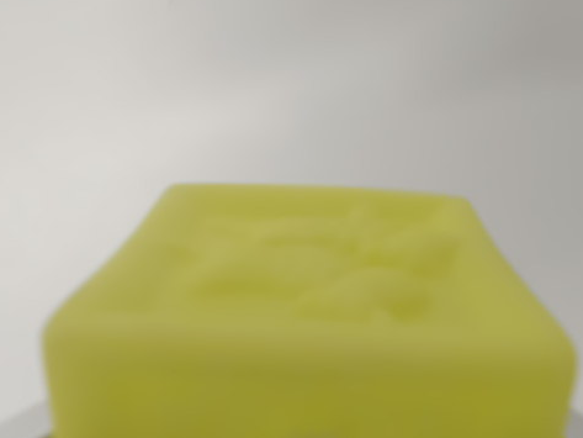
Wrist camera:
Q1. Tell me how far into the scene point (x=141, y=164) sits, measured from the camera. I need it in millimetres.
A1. 251 mm from the camera.

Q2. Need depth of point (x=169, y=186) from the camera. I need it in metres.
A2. The depth is 0.252 m.

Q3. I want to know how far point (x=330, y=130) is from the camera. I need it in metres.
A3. Point (x=330, y=130) sits about 0.243 m away.

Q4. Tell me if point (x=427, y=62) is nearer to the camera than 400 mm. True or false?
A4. true

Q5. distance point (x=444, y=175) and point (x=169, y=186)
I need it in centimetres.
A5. Roughly 11.0 cm in a straight line.

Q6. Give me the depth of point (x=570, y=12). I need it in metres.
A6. Approximately 0.223 m.

